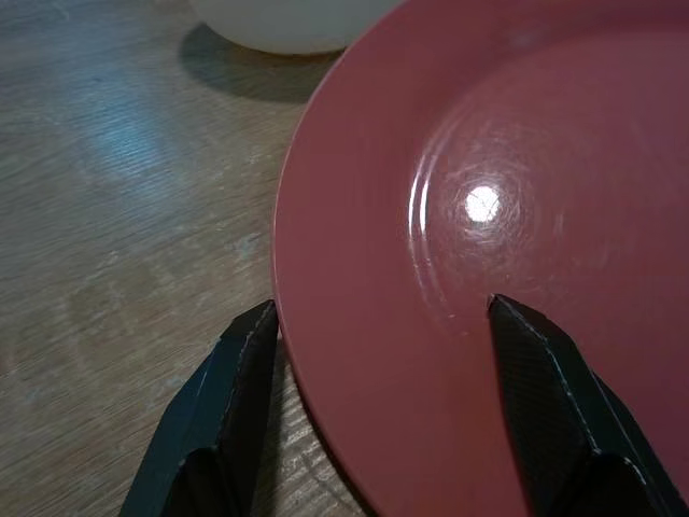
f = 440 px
The estimated depth of point (464, 309) from the camera is 11.2 centimetres.
Point (362, 248) and point (338, 487) are 5.6 centimetres apart.
Between point (662, 212) and point (338, 487), the one closer to the camera is point (338, 487).
Measured point to point, point (327, 157) and point (464, 309) are 5.4 centimetres apart.
Point (568, 43) is at a depth of 14.0 centimetres.
From the lens, point (376, 131) is about 12.8 centimetres away.
The 3D distance between point (376, 131) and point (662, 212) comes to 8.1 centimetres.
The image puts point (362, 248) at a depth of 11.4 centimetres.
